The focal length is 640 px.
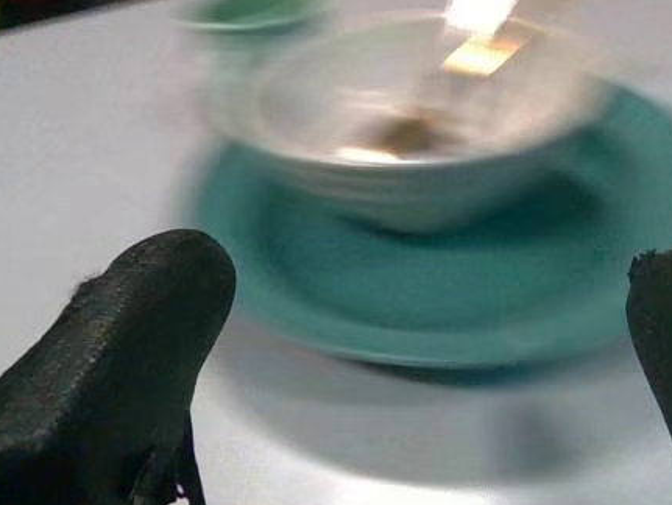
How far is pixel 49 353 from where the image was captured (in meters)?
0.069

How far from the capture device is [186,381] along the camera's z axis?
0.087m

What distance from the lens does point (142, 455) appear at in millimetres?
74

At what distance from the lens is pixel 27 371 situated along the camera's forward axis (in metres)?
0.067

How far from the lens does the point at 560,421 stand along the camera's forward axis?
7.76 inches

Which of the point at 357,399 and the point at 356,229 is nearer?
the point at 357,399

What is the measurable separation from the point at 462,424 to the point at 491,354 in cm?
2.4

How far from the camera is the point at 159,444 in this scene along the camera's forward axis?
0.256ft

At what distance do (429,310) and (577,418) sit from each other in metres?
0.065

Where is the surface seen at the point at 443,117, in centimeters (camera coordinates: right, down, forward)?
(5.2, -6.5, 29.8)

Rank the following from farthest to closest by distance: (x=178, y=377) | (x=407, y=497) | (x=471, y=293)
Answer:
(x=471, y=293), (x=407, y=497), (x=178, y=377)

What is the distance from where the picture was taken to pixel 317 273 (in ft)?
0.853

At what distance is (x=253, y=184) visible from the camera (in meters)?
0.295

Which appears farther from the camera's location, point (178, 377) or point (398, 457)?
point (398, 457)

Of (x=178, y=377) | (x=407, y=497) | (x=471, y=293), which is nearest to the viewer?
(x=178, y=377)

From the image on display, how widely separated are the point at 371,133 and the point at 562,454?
171mm

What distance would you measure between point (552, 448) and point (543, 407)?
0.044ft

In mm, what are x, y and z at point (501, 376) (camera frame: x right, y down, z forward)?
(55, 41, 209)

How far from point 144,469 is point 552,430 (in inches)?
6.02

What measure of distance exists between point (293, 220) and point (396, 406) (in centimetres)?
10.7

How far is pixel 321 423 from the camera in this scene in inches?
8.20

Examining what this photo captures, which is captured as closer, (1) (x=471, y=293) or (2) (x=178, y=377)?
(2) (x=178, y=377)

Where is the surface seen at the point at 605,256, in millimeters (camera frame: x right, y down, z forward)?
(103, 2, 235)
